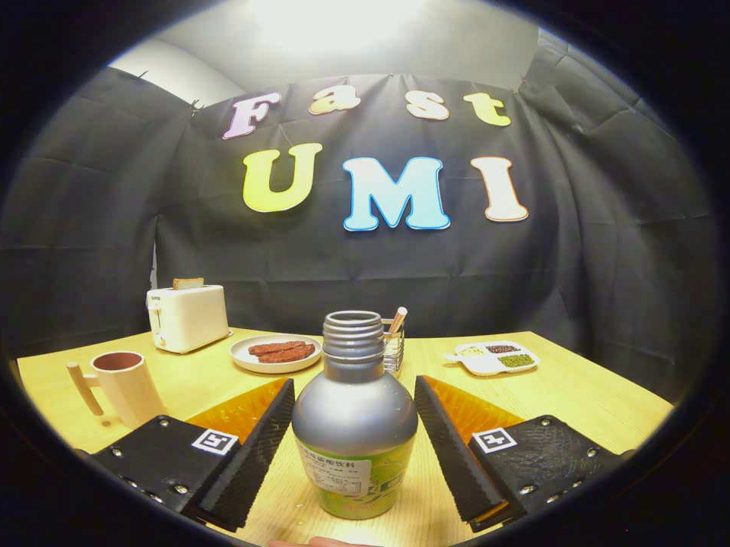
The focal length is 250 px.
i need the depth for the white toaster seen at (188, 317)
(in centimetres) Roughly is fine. 46 centimetres
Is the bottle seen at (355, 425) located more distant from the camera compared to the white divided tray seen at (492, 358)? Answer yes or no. no
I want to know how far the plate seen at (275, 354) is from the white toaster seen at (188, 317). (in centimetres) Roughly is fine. 24 centimetres
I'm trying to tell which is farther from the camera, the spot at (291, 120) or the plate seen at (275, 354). the spot at (291, 120)
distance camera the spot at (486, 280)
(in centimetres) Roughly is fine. 71 centimetres
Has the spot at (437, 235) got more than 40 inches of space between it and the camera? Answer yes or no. no
